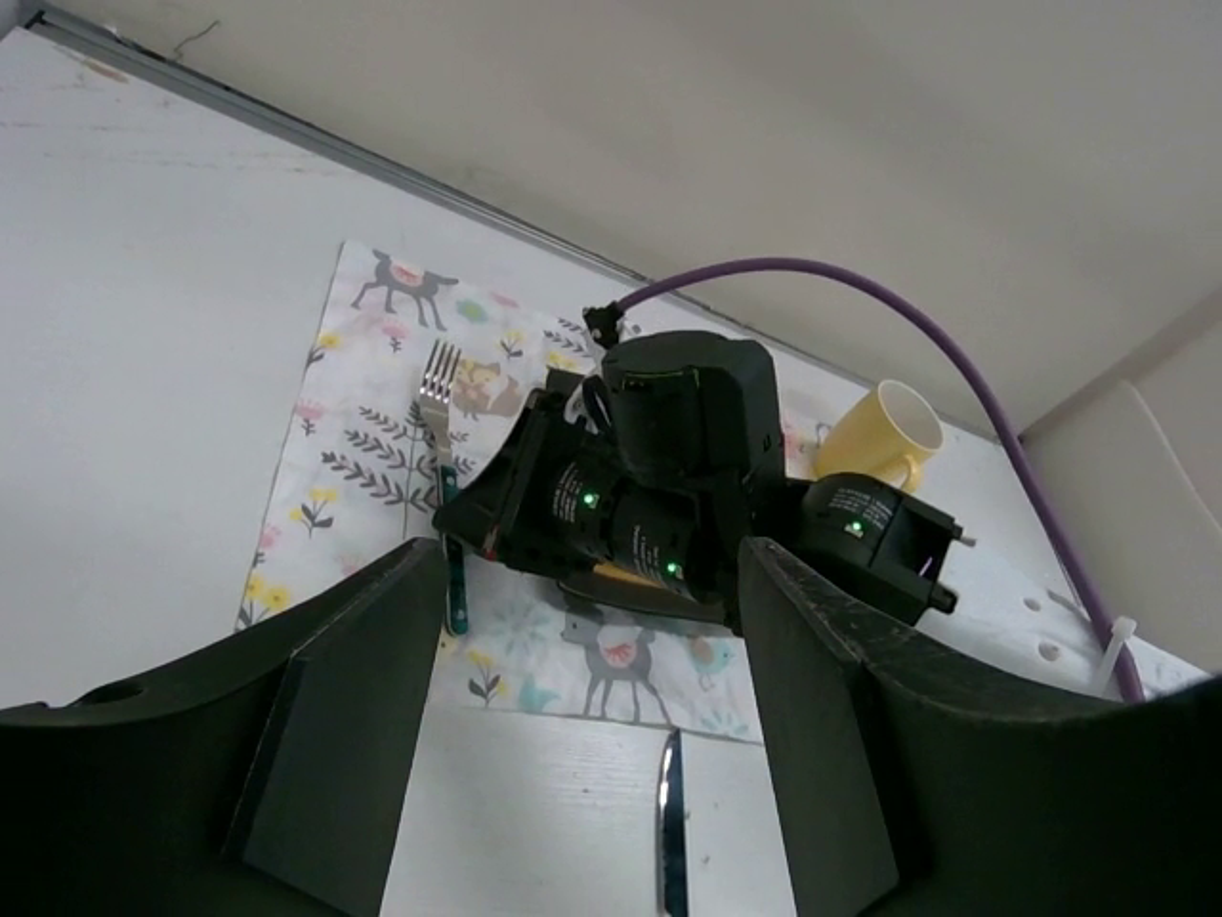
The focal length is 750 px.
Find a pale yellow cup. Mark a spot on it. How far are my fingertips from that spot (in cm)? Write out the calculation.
Where the fingertips would meet: pixel (587, 550), depth ≈ 14.9 cm
Pale yellow cup: pixel (888, 434), depth ≈ 65.1 cm
Forward = object depth - fingertip depth = 65.1 - 14.9 = 50.2 cm
Right of the fingertips ≈ 24.4 cm
Down from the fingertips ≈ -4.6 cm
Straight-line distance = √(forward² + right² + down²) = √(50.2² + 24.4² + (-4.6)²) = 56.0 cm
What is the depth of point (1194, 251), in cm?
79.7
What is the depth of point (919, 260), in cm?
79.0
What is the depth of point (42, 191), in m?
0.471
